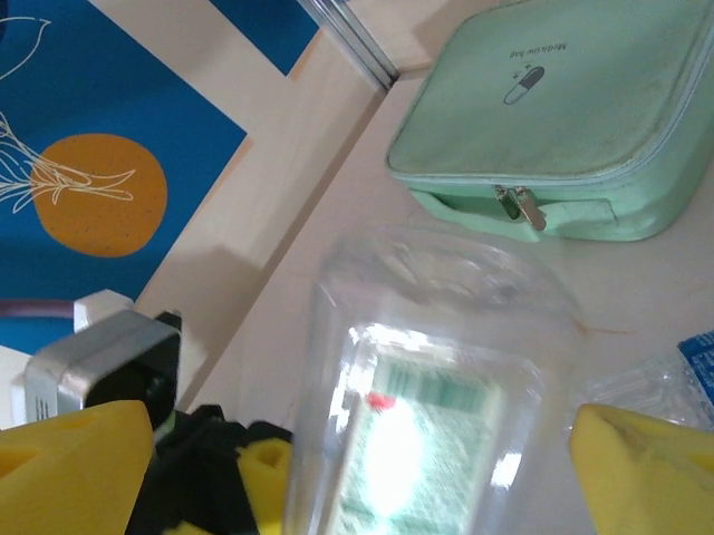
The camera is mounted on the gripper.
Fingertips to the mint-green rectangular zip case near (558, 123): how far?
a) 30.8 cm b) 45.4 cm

a)

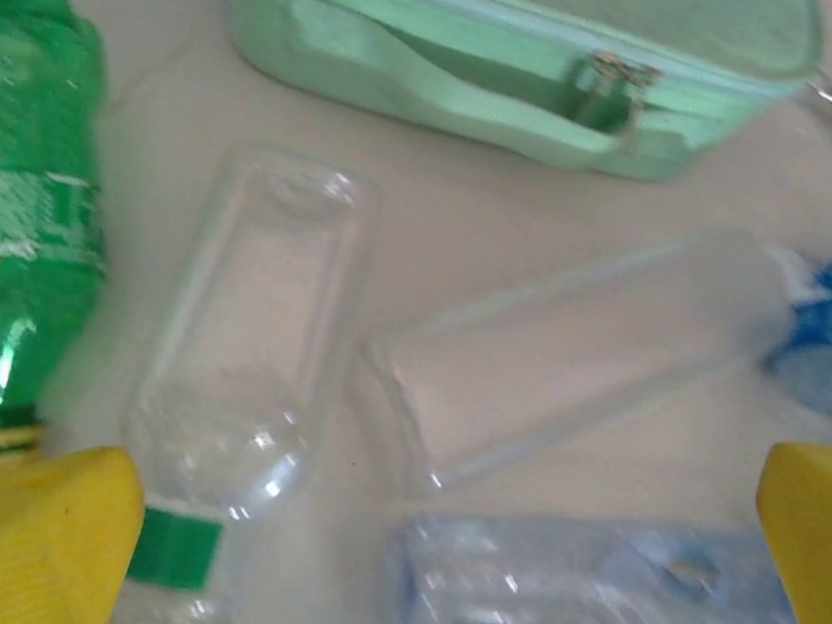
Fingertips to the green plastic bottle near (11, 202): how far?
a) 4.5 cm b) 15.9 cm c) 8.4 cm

b)

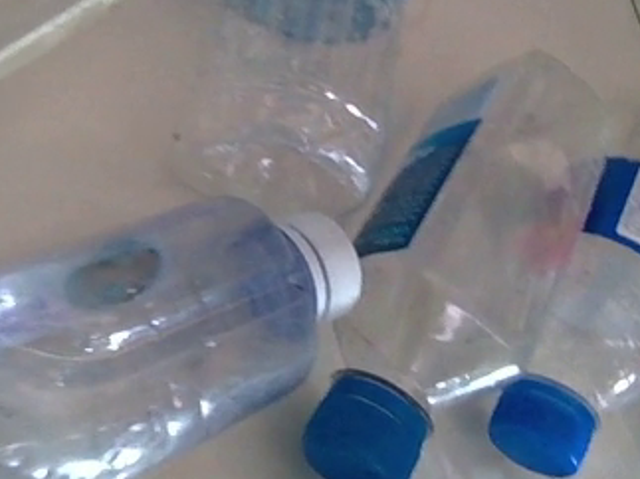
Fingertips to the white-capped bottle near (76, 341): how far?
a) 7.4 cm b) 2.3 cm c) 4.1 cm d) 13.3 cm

a)

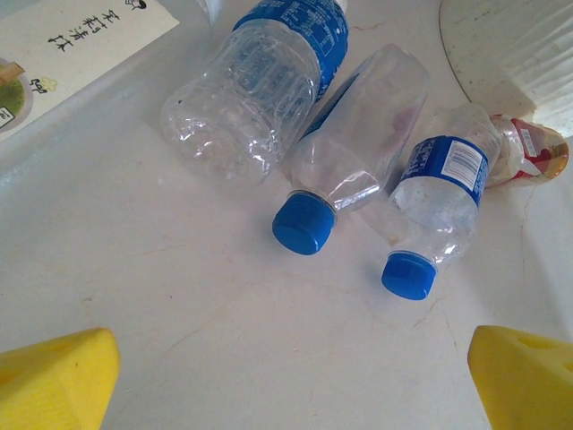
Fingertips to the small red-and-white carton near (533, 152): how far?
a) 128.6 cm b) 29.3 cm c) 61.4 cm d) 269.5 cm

b)

